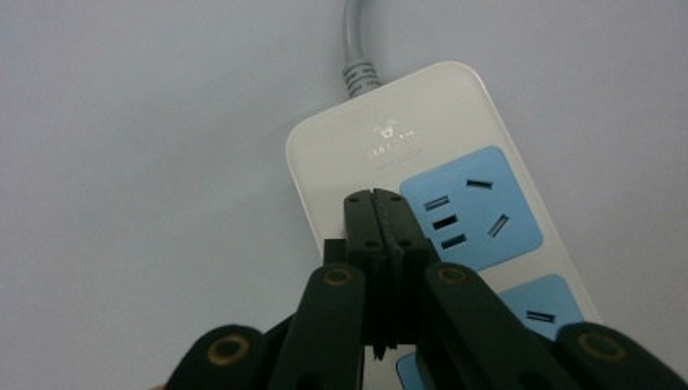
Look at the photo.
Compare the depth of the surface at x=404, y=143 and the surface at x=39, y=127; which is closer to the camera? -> the surface at x=404, y=143
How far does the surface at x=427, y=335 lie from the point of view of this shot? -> 7.0 cm
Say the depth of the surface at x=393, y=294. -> 7.6 cm
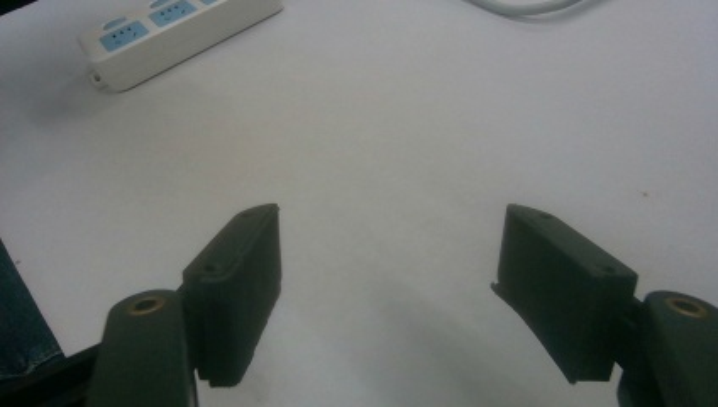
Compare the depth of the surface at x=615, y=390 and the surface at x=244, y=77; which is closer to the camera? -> the surface at x=615, y=390
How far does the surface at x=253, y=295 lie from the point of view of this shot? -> 7.8 cm
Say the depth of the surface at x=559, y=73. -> 22.9 cm
